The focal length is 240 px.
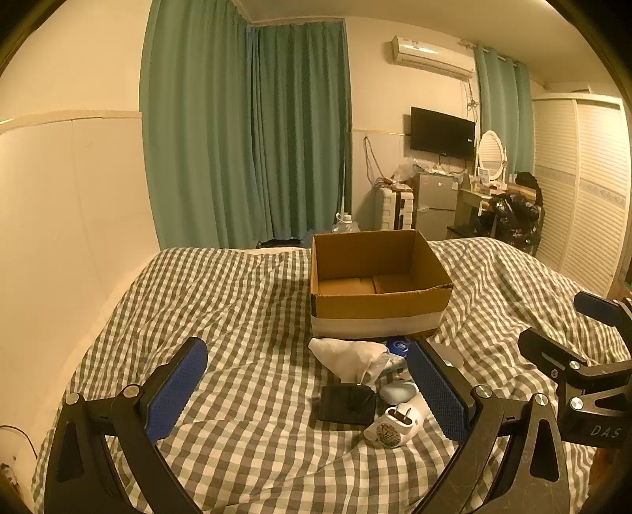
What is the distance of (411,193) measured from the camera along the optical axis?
1.833 meters

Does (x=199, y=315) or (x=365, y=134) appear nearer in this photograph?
(x=199, y=315)

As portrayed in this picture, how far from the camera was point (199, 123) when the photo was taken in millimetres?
1120

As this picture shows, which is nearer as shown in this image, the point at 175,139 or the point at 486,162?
the point at 175,139

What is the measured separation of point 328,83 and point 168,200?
1.939 metres

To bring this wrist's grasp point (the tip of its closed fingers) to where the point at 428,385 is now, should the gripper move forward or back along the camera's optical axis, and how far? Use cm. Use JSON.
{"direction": "back", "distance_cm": 5.0}

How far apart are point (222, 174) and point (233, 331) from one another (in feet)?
4.850

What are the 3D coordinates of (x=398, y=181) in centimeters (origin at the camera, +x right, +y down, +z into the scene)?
(81.7, -80.2, 198.4)

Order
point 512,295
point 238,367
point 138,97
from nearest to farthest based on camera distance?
point 238,367, point 512,295, point 138,97

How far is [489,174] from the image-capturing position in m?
1.893

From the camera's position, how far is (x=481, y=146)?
1.803 metres

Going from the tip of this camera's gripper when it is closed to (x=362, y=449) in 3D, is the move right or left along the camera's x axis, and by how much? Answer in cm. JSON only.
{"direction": "right", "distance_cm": 5.7}

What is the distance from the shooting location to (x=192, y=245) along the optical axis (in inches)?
47.86

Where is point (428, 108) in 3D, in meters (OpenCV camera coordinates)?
(1.203, -1.617, 1.805)

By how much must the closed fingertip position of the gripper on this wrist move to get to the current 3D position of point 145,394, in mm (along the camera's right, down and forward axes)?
(-53, 6, -72)

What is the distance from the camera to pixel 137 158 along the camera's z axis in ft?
2.117

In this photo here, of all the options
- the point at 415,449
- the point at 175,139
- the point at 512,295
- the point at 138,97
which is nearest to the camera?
the point at 415,449

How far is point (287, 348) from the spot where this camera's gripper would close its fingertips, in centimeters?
26.1

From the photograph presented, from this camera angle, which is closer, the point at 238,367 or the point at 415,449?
the point at 415,449

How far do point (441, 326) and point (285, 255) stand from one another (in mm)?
396

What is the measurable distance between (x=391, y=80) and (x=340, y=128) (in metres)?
0.775

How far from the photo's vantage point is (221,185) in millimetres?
1585

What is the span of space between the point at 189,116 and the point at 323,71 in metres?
1.616

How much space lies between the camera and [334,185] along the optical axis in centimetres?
233.6

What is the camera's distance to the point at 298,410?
0.264 metres

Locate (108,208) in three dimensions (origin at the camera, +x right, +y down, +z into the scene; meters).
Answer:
(-0.609, -0.188, 0.535)

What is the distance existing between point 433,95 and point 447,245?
224.5 cm
